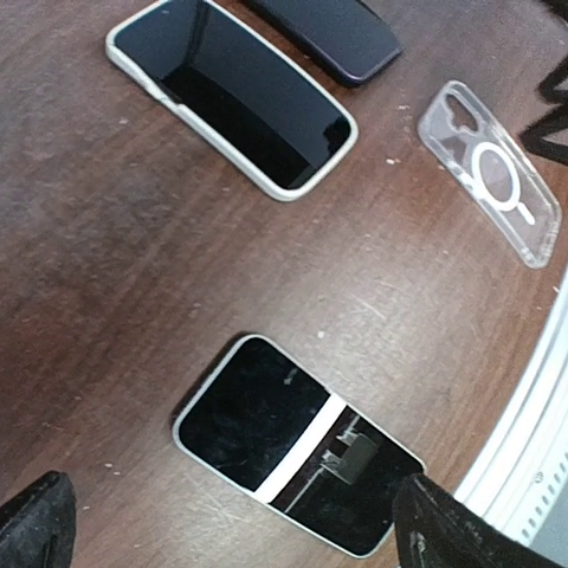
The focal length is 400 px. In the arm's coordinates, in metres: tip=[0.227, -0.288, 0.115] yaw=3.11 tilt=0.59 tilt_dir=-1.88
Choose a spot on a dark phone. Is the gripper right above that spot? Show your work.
Dark phone: pixel (341, 34)
Where the gripper would land: (199, 429)
Gap right in the picture ~ 0.087 m
Gap up in the picture ~ 0.249 m
Picture right, in the arm's axes = (cos(yaw), sin(yaw)) = (cos(3.11), sin(3.11)) = (-1.000, 0.032)
Picture up, in the arm's axes = (-sin(yaw), cos(yaw)) = (-0.032, -1.000)
Move = gap right * picture right + gap up * picture up = 0.087 * (-1.000, 0.032) + 0.249 * (-0.032, -1.000) = (-0.095, -0.246) m
New position = tip + move = (0.227, -0.288) + (-0.095, -0.246) = (0.132, -0.534) m
Length of the move = sqrt((-0.095)**2 + (-0.246)**2) = 0.264 m
Lined up (within 0.02 m)? 0.264 >= 0.02, so no
